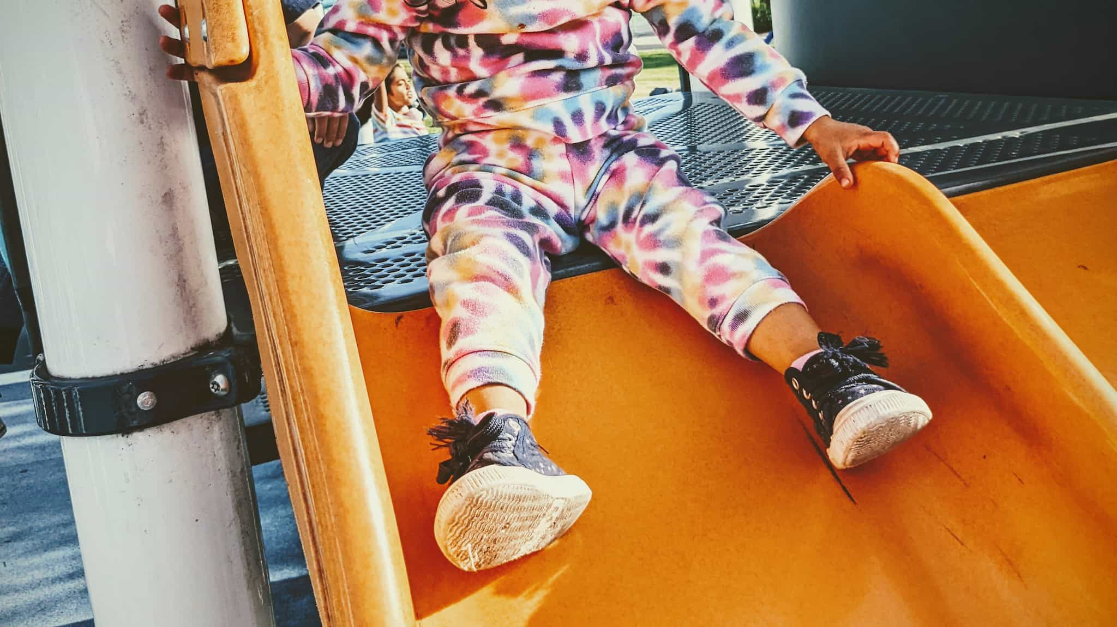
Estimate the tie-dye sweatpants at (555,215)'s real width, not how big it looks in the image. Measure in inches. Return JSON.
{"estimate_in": 9.6}

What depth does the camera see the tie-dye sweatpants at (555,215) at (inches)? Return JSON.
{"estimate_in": 34.3}

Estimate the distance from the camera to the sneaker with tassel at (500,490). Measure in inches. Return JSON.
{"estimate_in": 25.3}

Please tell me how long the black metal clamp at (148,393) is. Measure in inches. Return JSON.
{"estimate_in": 5.3}

